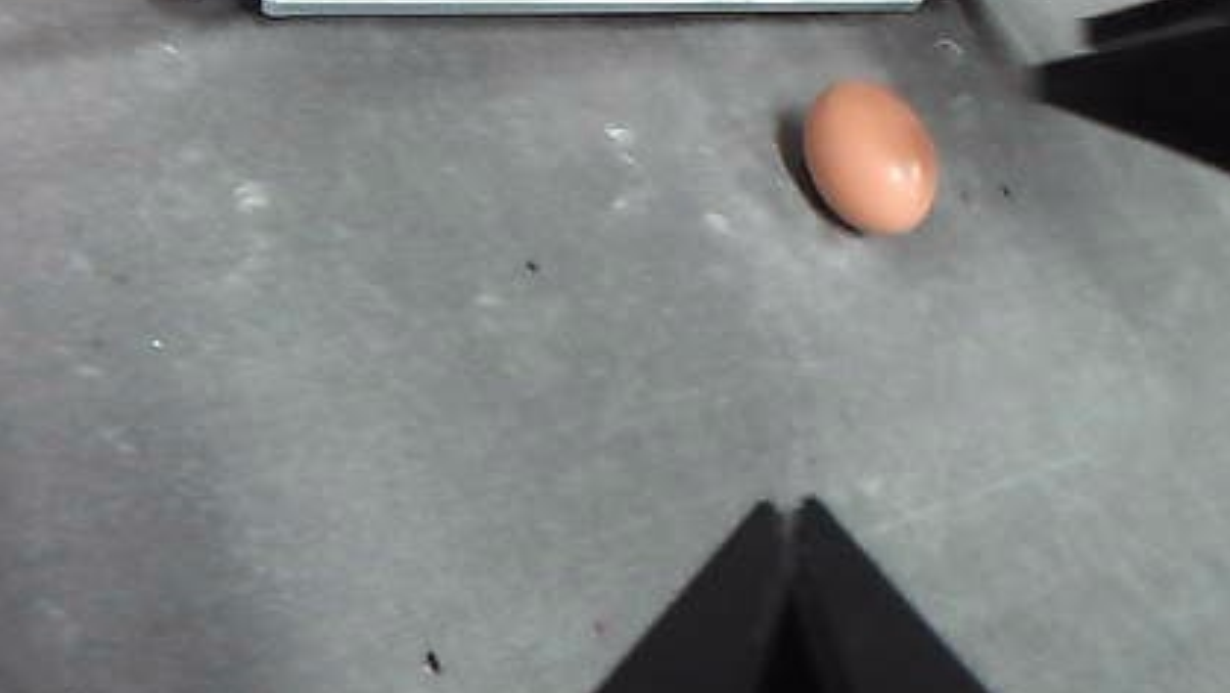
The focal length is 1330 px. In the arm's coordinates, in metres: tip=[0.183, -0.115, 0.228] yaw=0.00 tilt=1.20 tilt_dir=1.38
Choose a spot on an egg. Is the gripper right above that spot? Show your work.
Egg: at (873, 160)
Where the gripper would land: below the picture
Gap right in the picture ~ 0.112 m
Gap up in the picture ~ 0.277 m
Picture right, in the arm's axes = (cos(yaw), sin(yaw)) = (cos(0.00), sin(0.00)) = (1.000, 0.000)
Picture up, in the arm's axes = (-sin(yaw), cos(yaw)) = (0.000, 1.000)
Move = gap right * picture right + gap up * picture up = 0.112 * (1.000, 0.000) + 0.277 * (0.000, 1.000) = (0.112, 0.277) m
Target = tip + move = (0.183, -0.115) + (0.112, 0.277) = (0.295, 0.162) m
Length of the move = sqrt(0.112**2 + 0.277**2) = 0.299 m
Lined up (within 0.02 m)? 0.299 >= 0.02, so no
